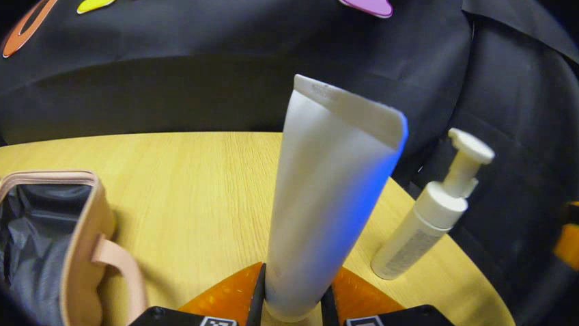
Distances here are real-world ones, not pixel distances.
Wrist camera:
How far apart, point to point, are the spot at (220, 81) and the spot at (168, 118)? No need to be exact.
approx. 13 centimetres

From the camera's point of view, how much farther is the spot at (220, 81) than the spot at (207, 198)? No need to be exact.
approx. 10 centimetres

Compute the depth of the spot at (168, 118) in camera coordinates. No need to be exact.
approx. 37 centimetres

